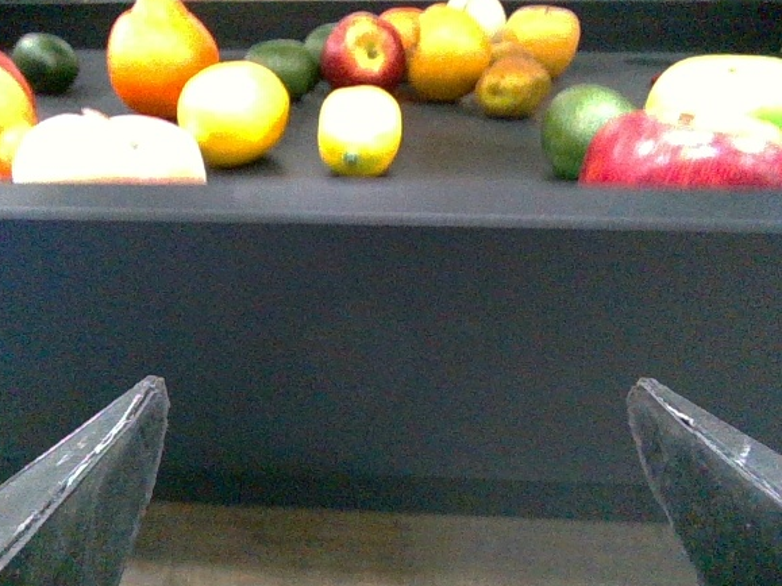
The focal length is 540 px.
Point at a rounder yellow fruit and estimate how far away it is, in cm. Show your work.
Position in the image: (231, 112)
Opposite edges: (205, 69), (266, 153)
Span in pixels = sqrt((266 - 205)**2 + (153 - 69)**2) = 104 px
True span ~ 7.2 cm
Distance = focal length * true span / span in pixels = 540 * 7.2 / 104 = 37.4 cm
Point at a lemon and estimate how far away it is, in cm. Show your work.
Position in the image: (359, 130)
Opposite edges: (318, 128), (402, 134)
Span in pixels = sqrt((402 - 318)**2 + (134 - 128)**2) = 84 px
True span ~ 5.7 cm
Distance = focal length * true span / span in pixels = 540 * 5.7 / 84 = 36.6 cm
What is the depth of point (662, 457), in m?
0.091
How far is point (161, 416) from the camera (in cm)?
9.8
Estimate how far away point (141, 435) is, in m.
0.088
